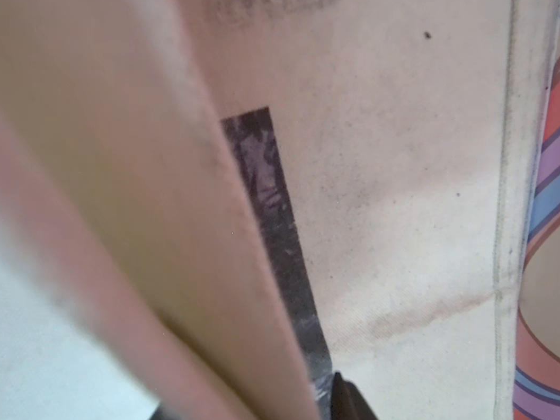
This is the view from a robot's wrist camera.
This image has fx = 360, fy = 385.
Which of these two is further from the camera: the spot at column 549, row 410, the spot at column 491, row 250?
The spot at column 549, row 410.
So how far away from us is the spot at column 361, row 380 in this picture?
7.2 in.
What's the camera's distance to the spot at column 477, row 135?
5.9 in.
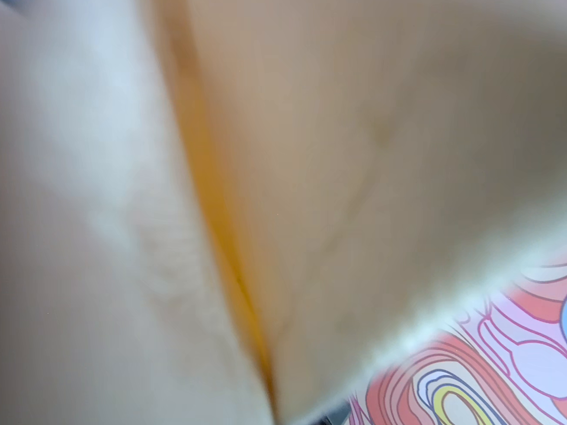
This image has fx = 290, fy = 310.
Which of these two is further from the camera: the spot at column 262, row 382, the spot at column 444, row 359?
The spot at column 444, row 359.
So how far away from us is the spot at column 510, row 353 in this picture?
24.0 in.
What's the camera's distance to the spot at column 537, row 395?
22.9 in.
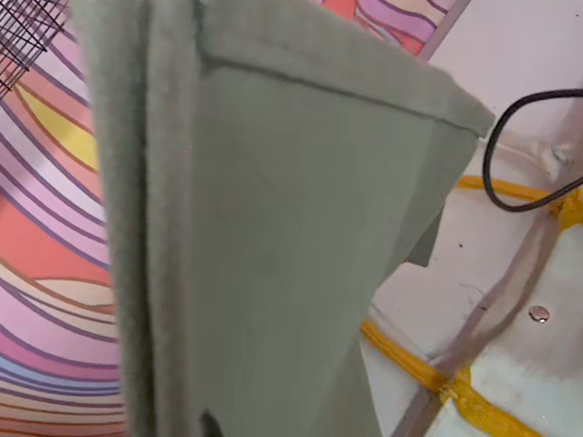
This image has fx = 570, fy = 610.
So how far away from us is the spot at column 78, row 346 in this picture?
21.4 in.
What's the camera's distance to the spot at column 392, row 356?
20.1 in.
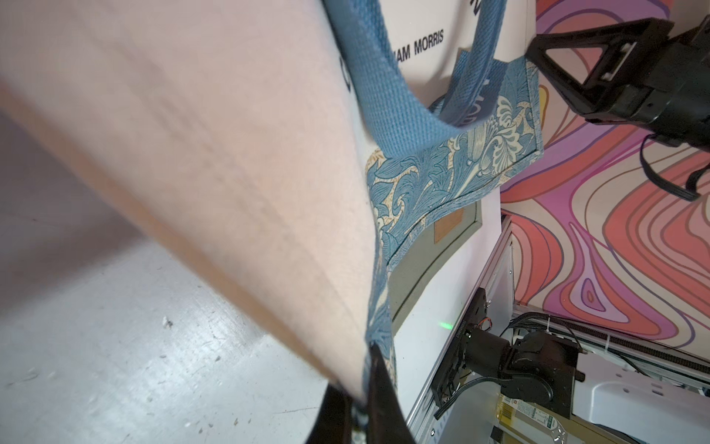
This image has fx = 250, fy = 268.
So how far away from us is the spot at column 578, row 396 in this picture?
11.8 in.
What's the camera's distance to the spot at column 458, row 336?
15.7 in.
